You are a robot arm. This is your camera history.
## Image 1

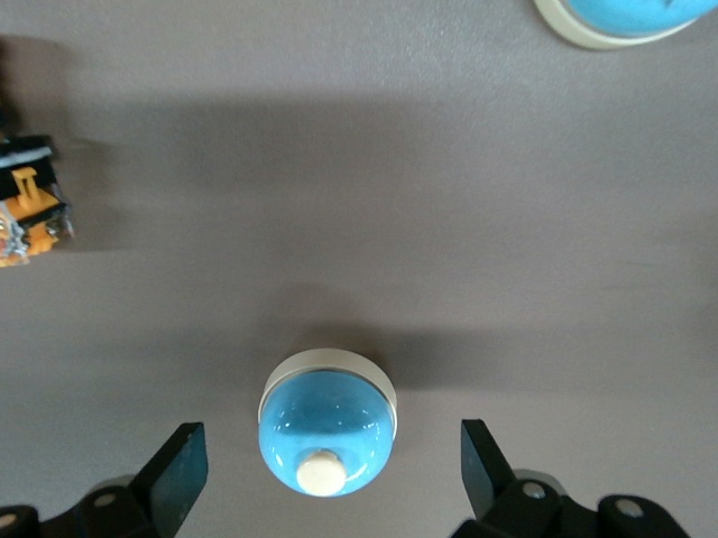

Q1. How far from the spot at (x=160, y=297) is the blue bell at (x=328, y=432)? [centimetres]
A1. 9.2 centimetres.

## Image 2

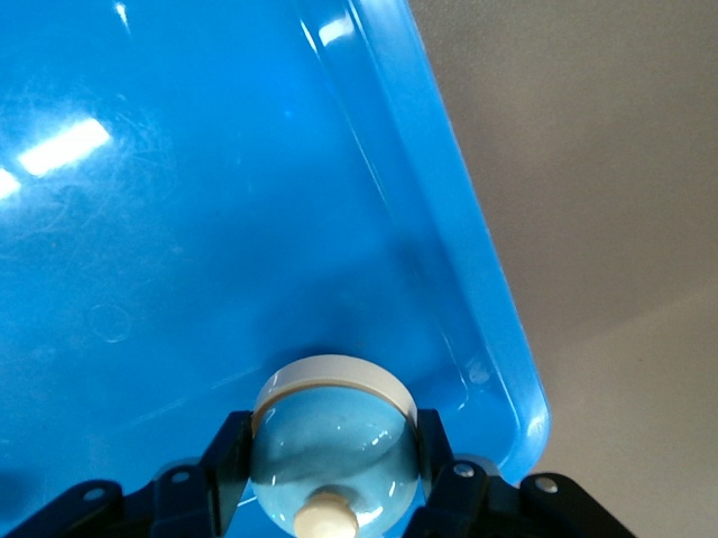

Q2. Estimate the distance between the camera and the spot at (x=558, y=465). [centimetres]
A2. 22.4 centimetres.

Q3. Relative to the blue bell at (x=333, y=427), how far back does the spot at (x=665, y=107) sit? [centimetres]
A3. 2.4 centimetres.

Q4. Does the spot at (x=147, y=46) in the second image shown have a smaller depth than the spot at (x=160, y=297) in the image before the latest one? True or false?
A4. True.

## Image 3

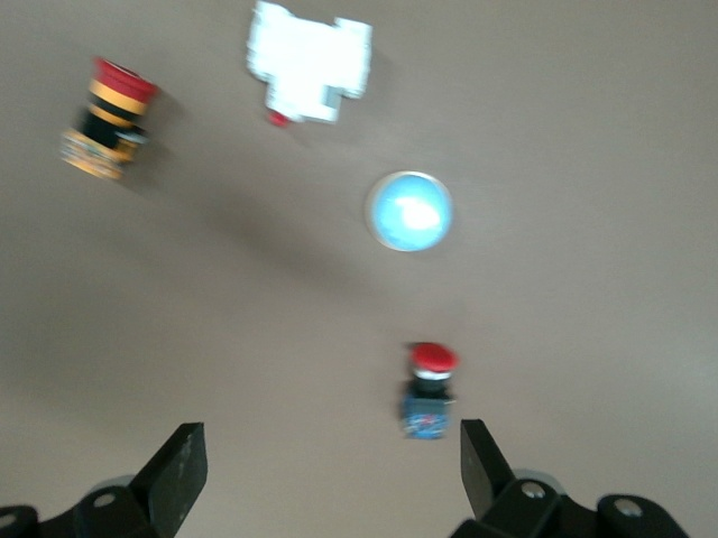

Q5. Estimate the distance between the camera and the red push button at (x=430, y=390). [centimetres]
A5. 36.9 centimetres.

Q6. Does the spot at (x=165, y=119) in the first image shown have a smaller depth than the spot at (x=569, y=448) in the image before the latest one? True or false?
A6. True.

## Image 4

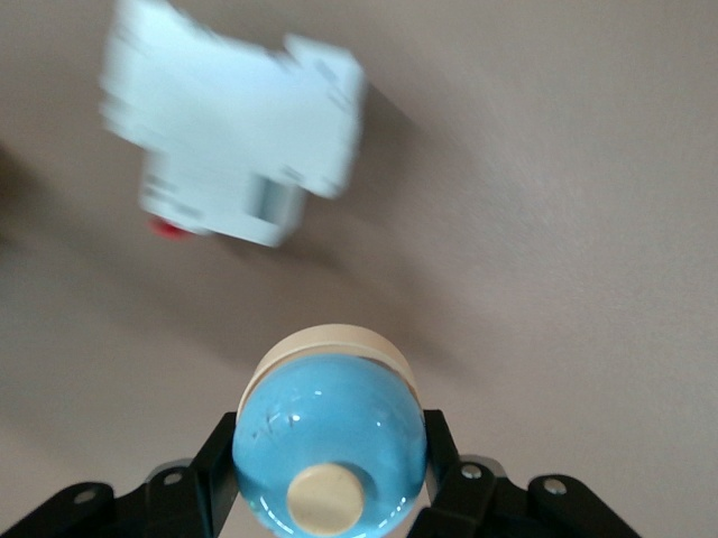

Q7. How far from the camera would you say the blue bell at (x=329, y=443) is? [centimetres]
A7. 11.4 centimetres.

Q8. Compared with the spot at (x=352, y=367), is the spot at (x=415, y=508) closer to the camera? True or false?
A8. False.

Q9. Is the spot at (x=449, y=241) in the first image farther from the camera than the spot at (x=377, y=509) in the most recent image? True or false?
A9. True.

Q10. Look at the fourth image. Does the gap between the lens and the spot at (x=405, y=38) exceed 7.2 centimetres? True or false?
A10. True.

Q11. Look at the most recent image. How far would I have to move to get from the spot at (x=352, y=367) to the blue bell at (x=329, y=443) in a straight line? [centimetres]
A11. 2.2 centimetres.

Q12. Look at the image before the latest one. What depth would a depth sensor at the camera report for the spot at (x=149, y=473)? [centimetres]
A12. 11.6 centimetres.

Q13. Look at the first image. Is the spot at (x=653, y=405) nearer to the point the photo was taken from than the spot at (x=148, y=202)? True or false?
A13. False.

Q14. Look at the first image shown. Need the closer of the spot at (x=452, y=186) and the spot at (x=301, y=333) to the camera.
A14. The spot at (x=452, y=186).

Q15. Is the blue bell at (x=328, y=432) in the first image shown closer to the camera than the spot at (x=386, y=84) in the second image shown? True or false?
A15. False.

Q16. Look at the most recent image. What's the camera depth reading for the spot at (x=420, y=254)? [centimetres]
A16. 18.2 centimetres.

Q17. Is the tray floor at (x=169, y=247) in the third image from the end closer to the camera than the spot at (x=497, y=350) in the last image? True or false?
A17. True.

